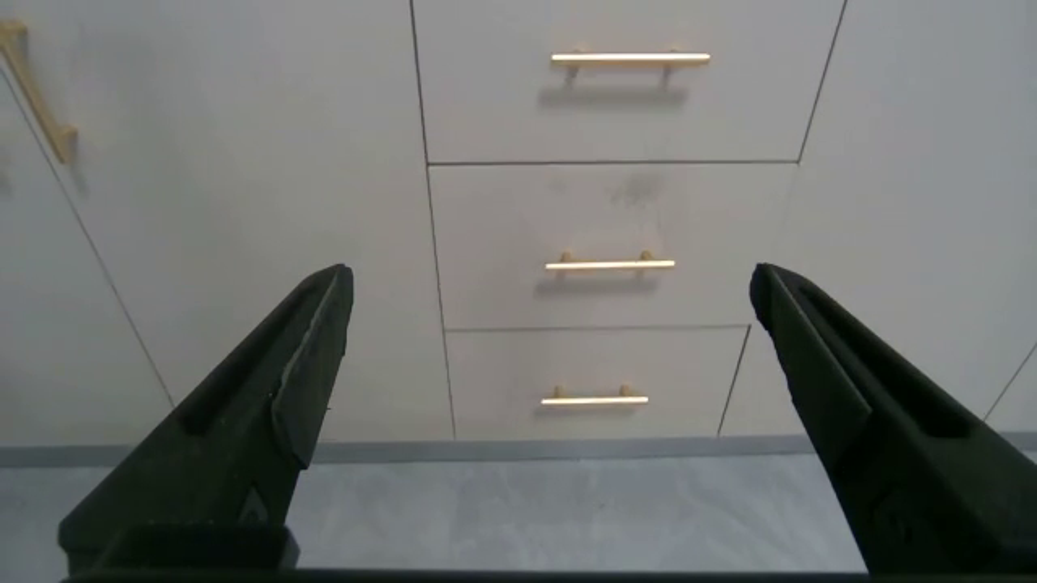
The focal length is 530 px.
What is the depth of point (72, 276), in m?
0.654
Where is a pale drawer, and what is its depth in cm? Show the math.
Position in the image: (674, 365)
Edge pixels: (453, 386), (732, 382)
Apparent span = √((732 − 453)² + (386 − 382)²) = 279 px
Physical span ≈ 41.0 cm
Depth = focal length × physical span / apparent span = 530 × 41.0 / 279 = 77.9 cm
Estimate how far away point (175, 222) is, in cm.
61.1
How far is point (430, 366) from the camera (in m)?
0.747
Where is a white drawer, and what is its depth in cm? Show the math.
Position in the image: (721, 110)
Edge pixels: (422, 80), (819, 80)
Apparent span = 819 − 422 = 397 px
Physical span ≈ 40.1 cm
Depth = focal length × physical span / apparent span = 530 × 40.1 / 397 = 53.5 cm
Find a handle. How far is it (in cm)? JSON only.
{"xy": [59, 131], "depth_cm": 54.6}
